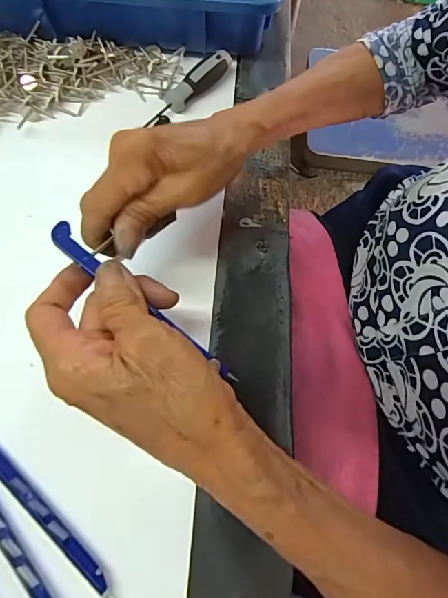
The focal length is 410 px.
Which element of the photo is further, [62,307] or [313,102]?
[313,102]

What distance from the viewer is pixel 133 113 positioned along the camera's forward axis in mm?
354

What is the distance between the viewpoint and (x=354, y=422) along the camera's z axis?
0.336m

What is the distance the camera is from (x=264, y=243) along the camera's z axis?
0.305 metres

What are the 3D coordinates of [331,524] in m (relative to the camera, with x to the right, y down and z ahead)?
(0.045, 0.084, 0.202)

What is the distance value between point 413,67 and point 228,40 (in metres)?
0.174

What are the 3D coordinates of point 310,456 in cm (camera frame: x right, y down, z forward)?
(6.2, 9.9, 33.2)

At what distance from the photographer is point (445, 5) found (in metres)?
0.243

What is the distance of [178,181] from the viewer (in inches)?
8.64

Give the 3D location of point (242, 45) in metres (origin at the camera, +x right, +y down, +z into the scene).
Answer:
(0.019, -0.251, 0.353)

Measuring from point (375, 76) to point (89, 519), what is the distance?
13.38 inches

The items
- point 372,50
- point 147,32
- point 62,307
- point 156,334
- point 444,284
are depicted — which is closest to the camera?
point 156,334

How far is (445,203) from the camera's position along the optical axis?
0.254m

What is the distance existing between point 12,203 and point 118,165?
0.162 m

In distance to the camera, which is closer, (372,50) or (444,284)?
(444,284)

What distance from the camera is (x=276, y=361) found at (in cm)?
28.2

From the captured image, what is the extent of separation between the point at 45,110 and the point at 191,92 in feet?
0.438

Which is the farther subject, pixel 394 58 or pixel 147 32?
pixel 147 32

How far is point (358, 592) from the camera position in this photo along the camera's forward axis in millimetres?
202

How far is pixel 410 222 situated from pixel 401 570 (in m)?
0.183

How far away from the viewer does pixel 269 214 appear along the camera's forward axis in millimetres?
324

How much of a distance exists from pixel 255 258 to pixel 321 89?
0.133 meters

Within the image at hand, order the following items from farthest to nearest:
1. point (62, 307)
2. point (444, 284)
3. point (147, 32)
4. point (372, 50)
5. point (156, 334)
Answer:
point (147, 32), point (372, 50), point (444, 284), point (62, 307), point (156, 334)
